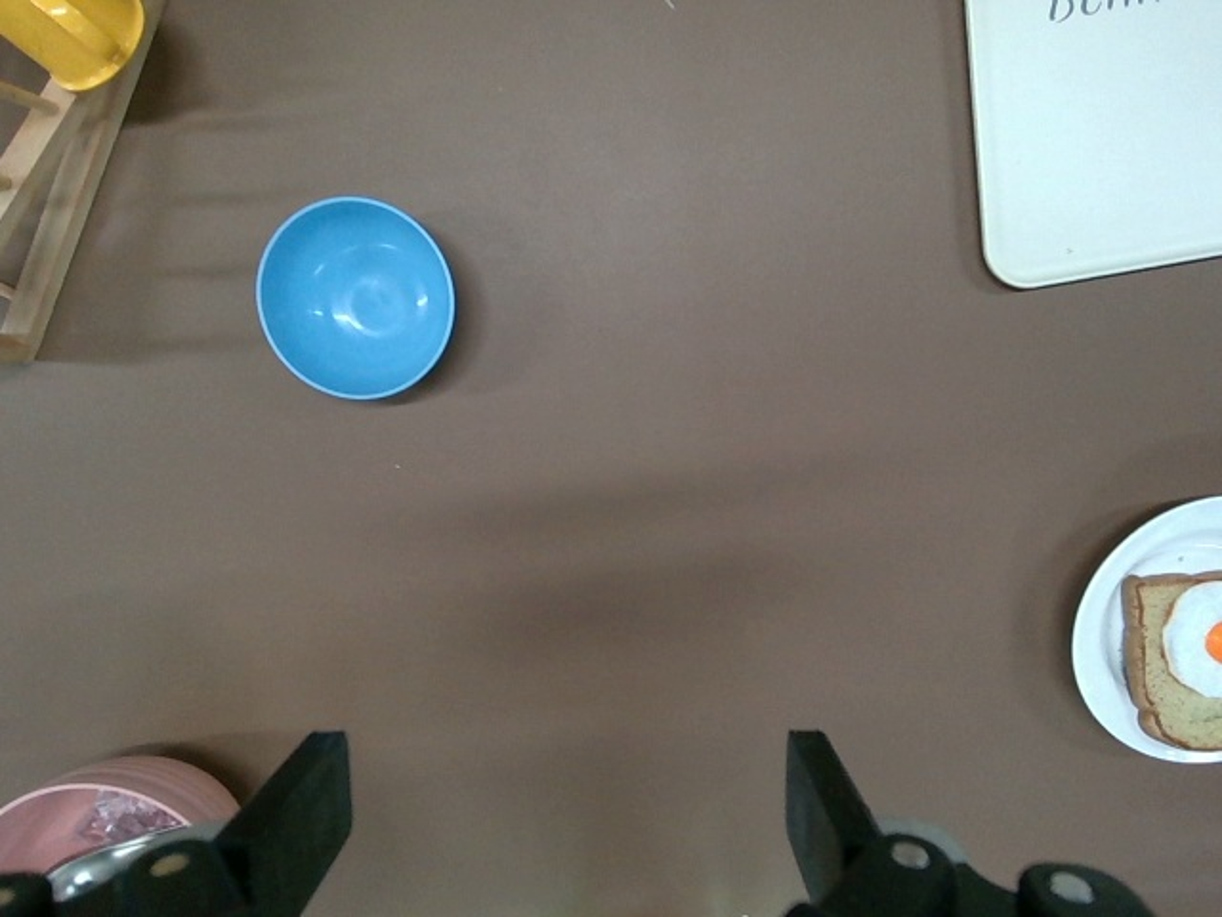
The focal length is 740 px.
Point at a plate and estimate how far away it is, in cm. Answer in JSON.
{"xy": [1180, 539], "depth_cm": 57.0}
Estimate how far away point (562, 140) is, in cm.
52.8
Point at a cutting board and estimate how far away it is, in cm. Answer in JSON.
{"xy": [1096, 94], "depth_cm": 52.3}
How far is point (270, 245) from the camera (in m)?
0.49
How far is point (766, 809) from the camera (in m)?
0.63
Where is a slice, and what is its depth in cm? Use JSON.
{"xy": [1177, 715], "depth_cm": 55.2}
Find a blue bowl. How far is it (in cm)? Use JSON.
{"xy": [354, 287], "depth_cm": 54.0}
